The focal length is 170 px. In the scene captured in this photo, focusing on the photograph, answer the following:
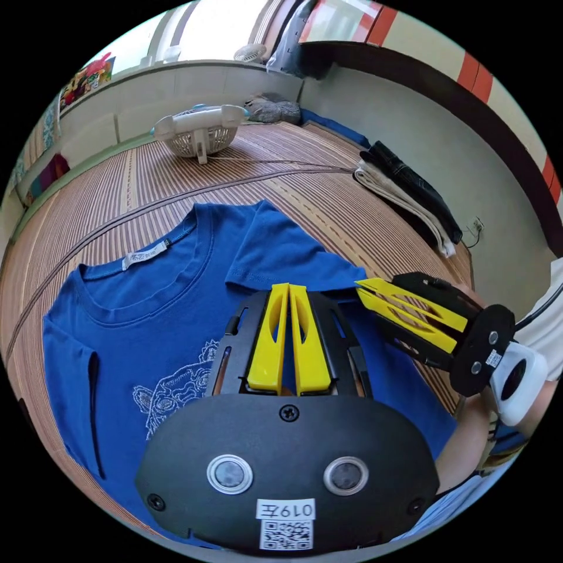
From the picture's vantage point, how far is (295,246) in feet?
1.00

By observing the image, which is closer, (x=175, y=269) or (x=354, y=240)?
(x=175, y=269)

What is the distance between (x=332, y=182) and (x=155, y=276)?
630 millimetres

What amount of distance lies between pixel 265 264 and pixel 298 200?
25.6 centimetres

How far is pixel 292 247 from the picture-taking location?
0.30m

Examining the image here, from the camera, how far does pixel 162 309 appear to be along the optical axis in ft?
0.66

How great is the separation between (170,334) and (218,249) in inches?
6.38

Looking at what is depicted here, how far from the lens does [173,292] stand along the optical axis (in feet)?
0.72

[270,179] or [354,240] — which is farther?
[270,179]

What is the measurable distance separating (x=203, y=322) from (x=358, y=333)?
24.6cm

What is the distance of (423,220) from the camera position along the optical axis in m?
0.49

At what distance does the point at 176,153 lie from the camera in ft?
1.49

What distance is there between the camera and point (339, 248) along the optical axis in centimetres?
35.5

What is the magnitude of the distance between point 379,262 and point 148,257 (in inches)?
19.45

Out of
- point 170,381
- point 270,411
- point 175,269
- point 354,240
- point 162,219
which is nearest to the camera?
point 270,411

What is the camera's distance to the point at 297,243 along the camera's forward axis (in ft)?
1.01

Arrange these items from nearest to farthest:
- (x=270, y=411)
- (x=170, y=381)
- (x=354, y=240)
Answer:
(x=270, y=411), (x=170, y=381), (x=354, y=240)

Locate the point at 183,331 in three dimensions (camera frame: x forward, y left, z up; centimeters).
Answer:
(19.9, 13.8, -6.2)

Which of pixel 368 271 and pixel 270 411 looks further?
pixel 368 271

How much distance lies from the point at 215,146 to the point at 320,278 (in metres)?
0.65

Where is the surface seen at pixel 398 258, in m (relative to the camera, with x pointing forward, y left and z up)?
(0.393, -0.322, 0.077)

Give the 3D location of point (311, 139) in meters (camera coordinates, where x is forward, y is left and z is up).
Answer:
(0.860, -0.190, 1.004)

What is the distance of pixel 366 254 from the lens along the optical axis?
36.8 centimetres
